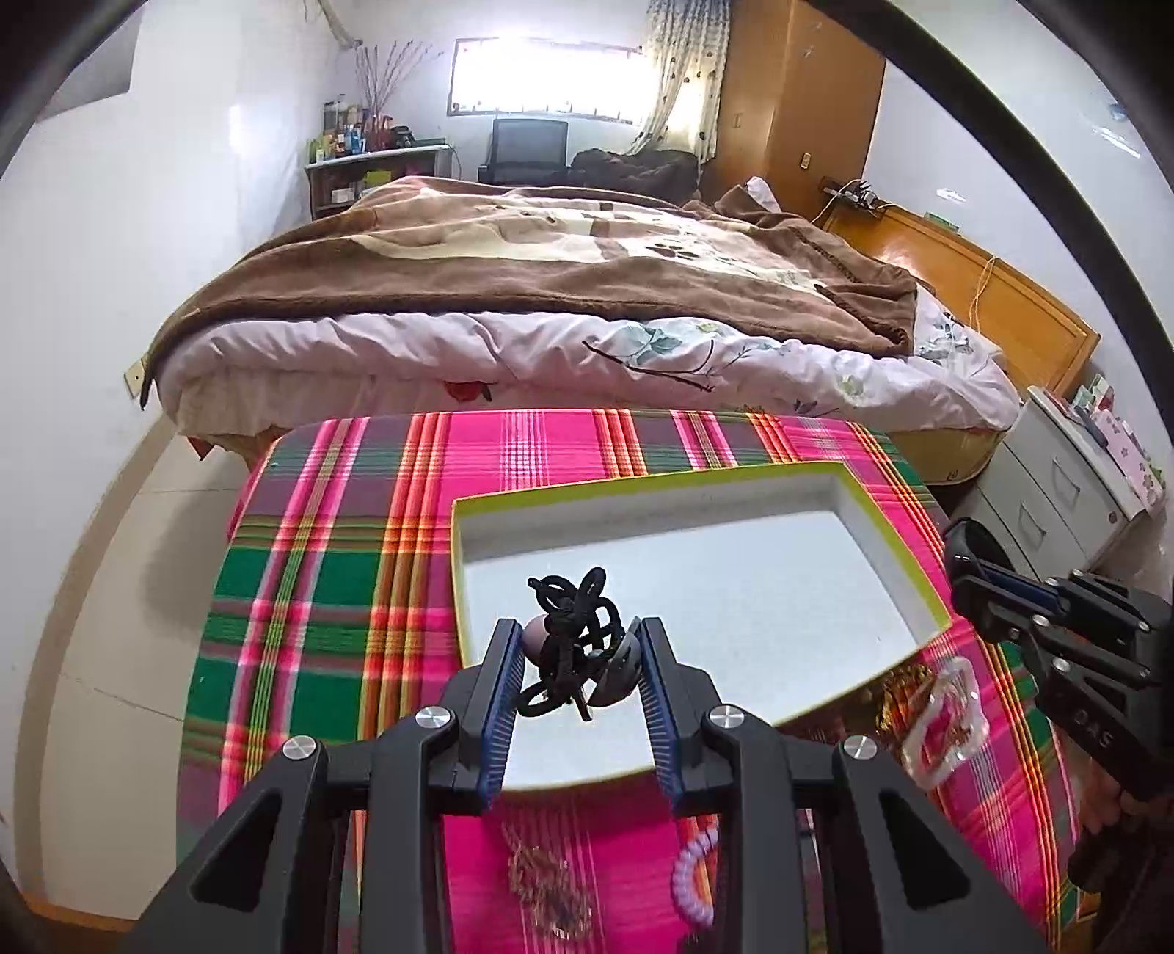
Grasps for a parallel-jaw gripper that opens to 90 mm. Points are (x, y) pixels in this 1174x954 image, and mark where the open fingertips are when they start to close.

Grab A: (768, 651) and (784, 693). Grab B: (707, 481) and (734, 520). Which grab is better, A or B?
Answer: B

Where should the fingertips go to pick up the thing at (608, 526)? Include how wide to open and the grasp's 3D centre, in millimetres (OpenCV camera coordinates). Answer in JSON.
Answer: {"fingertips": [[794, 696], [812, 738]], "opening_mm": 26, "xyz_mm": [113, 103, 193]}

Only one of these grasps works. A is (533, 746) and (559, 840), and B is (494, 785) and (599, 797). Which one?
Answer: A

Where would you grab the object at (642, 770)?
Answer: [[567, 763], [577, 818]]

